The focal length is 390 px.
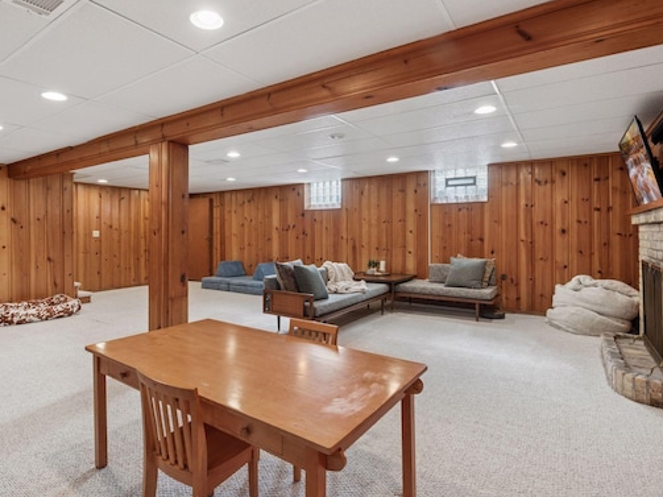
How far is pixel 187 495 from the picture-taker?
1877 mm

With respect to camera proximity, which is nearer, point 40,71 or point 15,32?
point 15,32

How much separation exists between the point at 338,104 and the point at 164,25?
1.10 m

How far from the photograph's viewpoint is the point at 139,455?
2.17 metres

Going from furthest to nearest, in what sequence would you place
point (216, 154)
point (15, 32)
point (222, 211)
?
point (222, 211)
point (216, 154)
point (15, 32)

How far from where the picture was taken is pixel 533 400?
313 cm

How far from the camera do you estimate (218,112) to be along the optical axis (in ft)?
9.54

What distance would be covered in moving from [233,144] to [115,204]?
211 inches

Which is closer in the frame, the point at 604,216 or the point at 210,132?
the point at 210,132

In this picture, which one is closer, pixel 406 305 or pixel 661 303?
pixel 661 303

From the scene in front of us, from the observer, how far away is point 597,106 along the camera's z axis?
3.40 meters

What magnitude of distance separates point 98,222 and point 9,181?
8.37 ft

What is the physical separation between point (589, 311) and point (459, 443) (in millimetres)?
3488

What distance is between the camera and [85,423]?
249 centimetres

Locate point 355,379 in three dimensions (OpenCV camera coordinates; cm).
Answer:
(9, 56, 170)

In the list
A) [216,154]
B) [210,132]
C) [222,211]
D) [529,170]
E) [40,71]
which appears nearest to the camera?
[40,71]

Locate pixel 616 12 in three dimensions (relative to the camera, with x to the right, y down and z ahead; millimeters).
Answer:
(1171, -983, 1687)

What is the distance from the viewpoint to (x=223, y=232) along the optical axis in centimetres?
945

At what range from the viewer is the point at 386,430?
2.61 metres

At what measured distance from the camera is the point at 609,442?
8.36ft

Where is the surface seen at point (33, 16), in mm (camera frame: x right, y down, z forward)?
(-1410, -1098, 1666)

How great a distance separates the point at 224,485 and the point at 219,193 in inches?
323

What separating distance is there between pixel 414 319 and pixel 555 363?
2.06 metres
